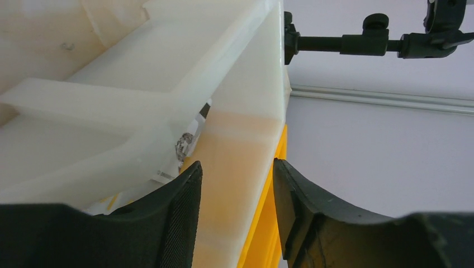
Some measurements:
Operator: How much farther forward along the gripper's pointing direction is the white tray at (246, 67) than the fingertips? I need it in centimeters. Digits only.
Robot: 8.0
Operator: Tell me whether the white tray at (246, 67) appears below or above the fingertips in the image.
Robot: above
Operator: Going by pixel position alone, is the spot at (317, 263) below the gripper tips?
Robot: yes
